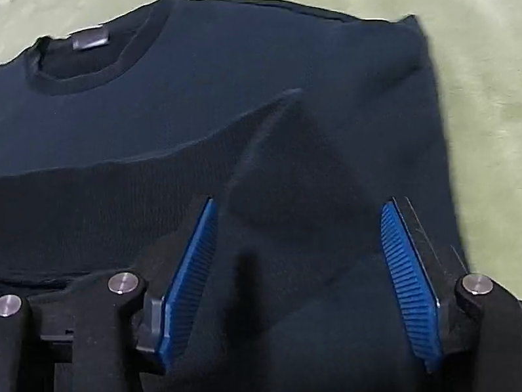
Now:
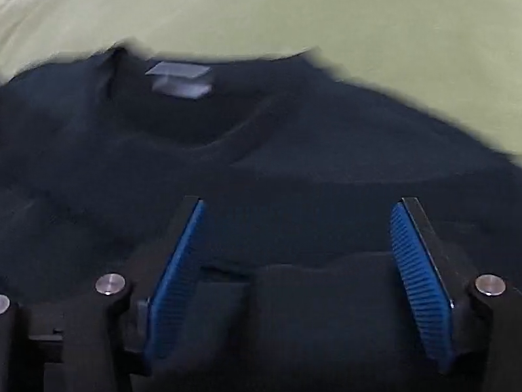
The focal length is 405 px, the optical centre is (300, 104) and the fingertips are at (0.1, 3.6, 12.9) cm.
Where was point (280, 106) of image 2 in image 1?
[153, 24]
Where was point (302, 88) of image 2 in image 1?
[165, 8]
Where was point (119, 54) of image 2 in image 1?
[44, 41]
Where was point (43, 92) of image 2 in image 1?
out of view
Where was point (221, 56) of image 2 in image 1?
[113, 18]
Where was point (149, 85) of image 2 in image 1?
[68, 51]
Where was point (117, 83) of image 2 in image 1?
[45, 61]
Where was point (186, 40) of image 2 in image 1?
[90, 21]
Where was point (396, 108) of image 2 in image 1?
[233, 1]
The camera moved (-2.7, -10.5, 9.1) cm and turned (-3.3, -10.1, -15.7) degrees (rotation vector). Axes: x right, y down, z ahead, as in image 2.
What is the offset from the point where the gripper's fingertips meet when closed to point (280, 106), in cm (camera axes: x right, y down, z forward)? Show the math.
Same point in image 1: (153, 24)
Lens distortion: small
With the camera's turn undone = (153, 24) rotated by (3.3, 10.1, 15.7) degrees = (256, -23)
Disparity in y = -23 − 106 = -129 px
Pixels from centre = -23 − 104 = -127 px
Depth = (focal length × move down − pixels from centre × move ahead) ÷ disparity = (405 × (-10.5) − (-127) × 9.1) ÷ (-129) = (-4252.5 − (-1155.7)) ÷ (-129) = -3096.8 ÷ (-129) = 24.0 cm
Right of the camera = (x − centre x) × depth ÷ focal length = (280 − 300) × 24.0 ÷ 405 = -1.2 cm
Down from the camera = (y − centre y) × depth ÷ focal length = (106 − 104) × 24.0 ÷ 405 = 0.1 cm
From the fingertips = (right, down, depth) − fingertips = (-1.2, 0.1, 24.0) − (0.1, 3.6, 12.9) = (-1.3, -3.5, 11.1) cm
Between the fingers? no
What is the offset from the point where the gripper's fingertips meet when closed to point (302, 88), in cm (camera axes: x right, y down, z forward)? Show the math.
Same point in image 1: (165, 8)
Lens distortion: small
With the camera's turn undone = (165, 8) rotated by (3.3, 10.1, 15.7) degrees = (271, -36)
Disparity in y = -36 − 88 = -124 px
Pixels from centre = -36 − 104 = -140 px
Depth = (focal length × move down − pixels from centre × move ahead) ÷ disparity = (405 × (-10.5) − (-140) × 9.1) ÷ (-124) = (-4252.5 − (-1274)) ÷ (-124) = -2978.5 ÷ (-124) = 24.0 cm
Right of the camera = (x − centre x) × depth ÷ focal length = (302 − 300) × 24.0 ÷ 405 = 0.1 cm
Down from the camera = (y − centre y) × depth ÷ focal length = (88 − 104) × 24.0 ÷ 405 = -0.9 cm
From the fingertips = (right, down, depth) − fingertips = (0.1, -0.9, 24.0) − (0.1, 3.6, 12.9) = (0.0, -4.5, 11.1) cm
Between the fingers? no
